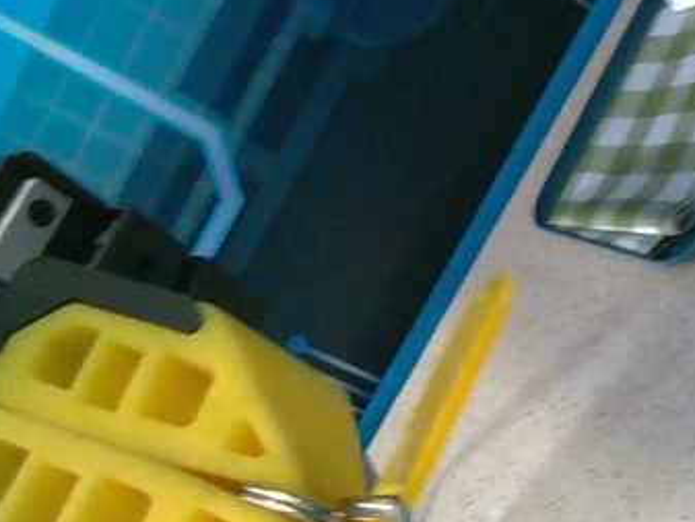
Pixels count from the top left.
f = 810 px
Compute the depth of the surface at (112, 157) in camera coordinates. (in centimetres) Leave out the unit.
73.0
Please compute the straight-line distance between the surface at (128, 485) and the surface at (112, 157). (in centimetres) Leave out the unit.
64.4
Is the surface at (650, 275) or is the surface at (128, 485) the farther one from the camera?
surface at (650, 275)
camera to the surface at (188, 481) longer than camera to the surface at (227, 172)?
Nope
Work out how far the surface at (349, 269) is from the surface at (190, 320). (in centimetres) Leave out the unit.
66.4
How much distance separates the camera from the surface at (190, 320) in centimetres? Leave out the unit.
13.0
